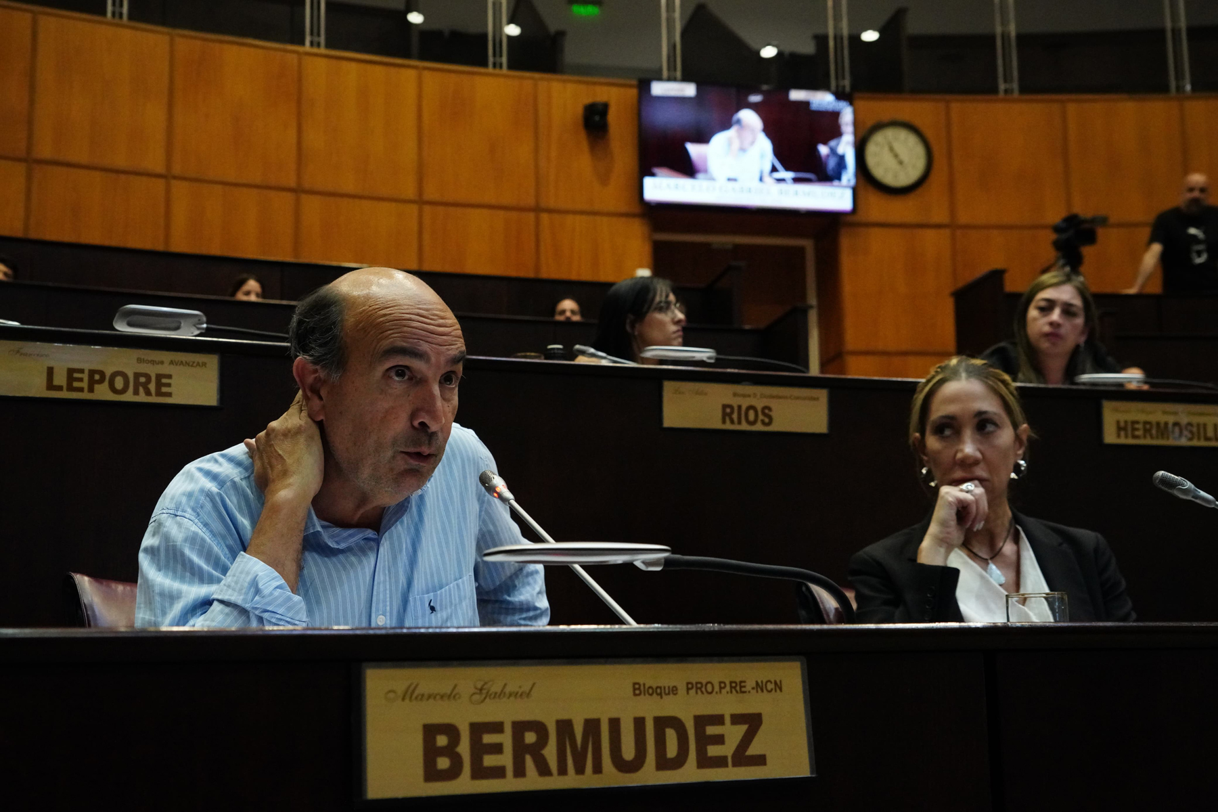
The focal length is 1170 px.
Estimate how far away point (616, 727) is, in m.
0.83
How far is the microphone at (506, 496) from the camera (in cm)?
148.6
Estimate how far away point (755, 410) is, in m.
2.54
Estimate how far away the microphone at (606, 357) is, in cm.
288.5
